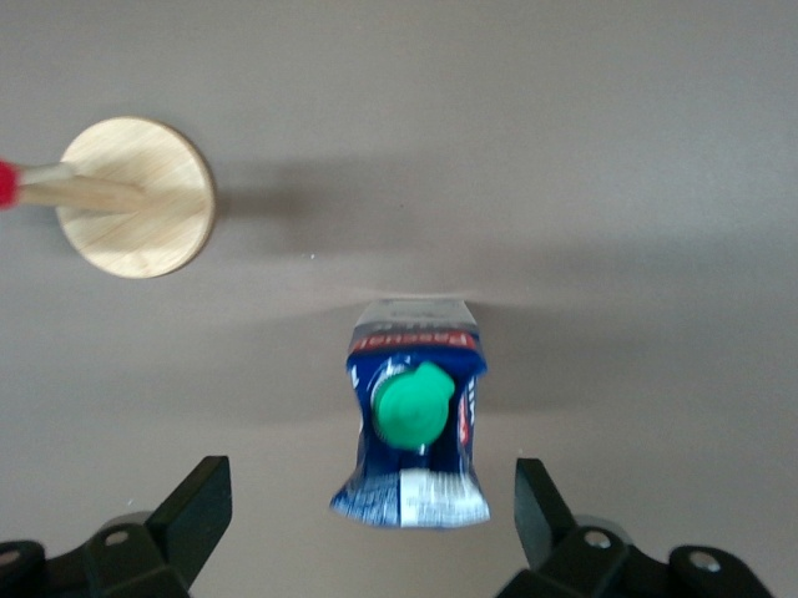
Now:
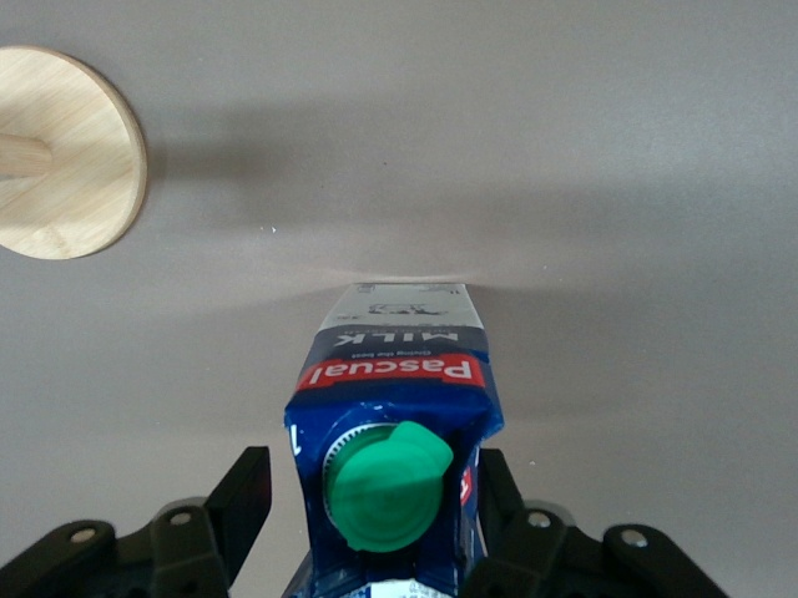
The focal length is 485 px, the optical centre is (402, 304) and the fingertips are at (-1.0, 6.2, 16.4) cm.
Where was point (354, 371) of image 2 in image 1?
[389, 341]
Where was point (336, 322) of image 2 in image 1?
[369, 319]
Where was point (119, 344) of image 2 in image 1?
[183, 346]
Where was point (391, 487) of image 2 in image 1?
[416, 404]
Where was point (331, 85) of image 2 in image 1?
[361, 146]
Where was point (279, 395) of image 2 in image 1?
[313, 391]
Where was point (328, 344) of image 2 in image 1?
[367, 330]
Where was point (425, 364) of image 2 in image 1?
[436, 336]
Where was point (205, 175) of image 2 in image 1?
[259, 213]
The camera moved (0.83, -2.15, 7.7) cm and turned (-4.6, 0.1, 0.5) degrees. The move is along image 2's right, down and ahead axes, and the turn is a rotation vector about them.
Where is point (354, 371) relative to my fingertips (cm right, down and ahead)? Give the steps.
Same point in image 1: (389, 341)
Lens distortion: small
Without the rotation = (389, 341) rotated by (4.6, -0.1, -0.5) degrees = (388, 302)
Shift in y = 302 − 371 = -69 px
Pixels from centre = 302 − 304 = -2 px
Depth = (focal length × move down − pixels from centre × move ahead) / shift = (485 × (-2.15) − (-2) × 7.7) / (-69) = (-1042.75 − (-15.4)) / (-69) = -1027.35 / (-69) = 14.9 cm
Right of the camera = (x − centre x) × depth / focal length = (354 − 402) × 14.9 / 485 = -1.5 cm
Down from the camera = (y − centre y) × depth / focal length = (371 − 304) × 14.9 / 485 = 2.1 cm
Offset = (right, down, depth) − fingertips = (-1.5, 2.1, 14.9) − (-1.0, 6.2, 16.4) = (-0.5, -4.1, -1.5) cm
Is that point where the fingertips would close? no
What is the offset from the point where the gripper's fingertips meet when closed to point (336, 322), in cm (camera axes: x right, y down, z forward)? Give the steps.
Same point in image 1: (369, 319)
Lens distortion: small
Without the rotation = (369, 319) rotated by (4.6, -0.1, -0.5) degrees = (368, 280)
Shift in y = 280 − 322 = -42 px
Pixels from centre = 280 − 304 = -24 px
Depth = (focal length × move down − pixels from centre × move ahead) / shift = (485 × (-2.15) − (-24) × 7.7) / (-42) = (-1042.75 − (-184.8)) / (-42) = -857.95 / (-42) = 20.4 cm
Right of the camera = (x − centre x) × depth / focal length = (336 − 402) × 20.4 / 485 = -2.8 cm
Down from the camera = (y − centre y) × depth / focal length = (322 − 304) × 20.4 / 485 = 0.8 cm
Offset = (right, down, depth) − fingertips = (-2.8, 0.8, 20.4) − (-1.0, 6.2, 16.4) = (-1.8, -5.4, 4.0) cm
Is that point where the fingertips would close? no
